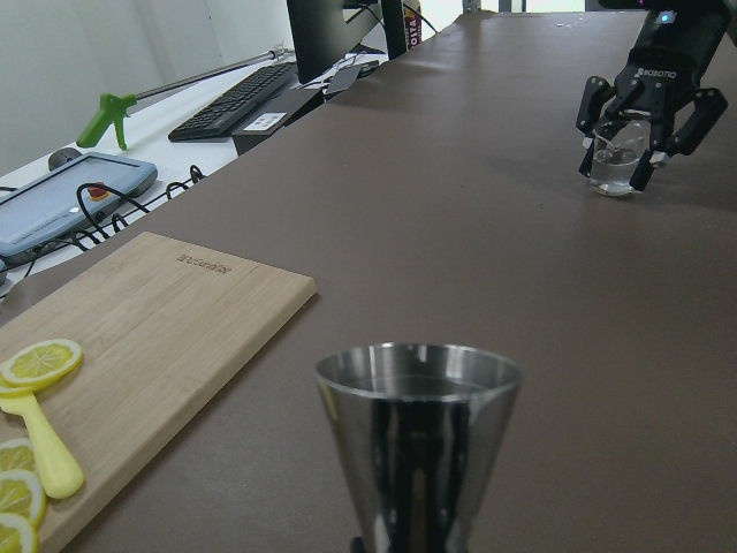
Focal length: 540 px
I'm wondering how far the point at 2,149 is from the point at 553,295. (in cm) 252.0
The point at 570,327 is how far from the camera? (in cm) 41.4
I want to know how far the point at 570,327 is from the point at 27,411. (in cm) 40.7
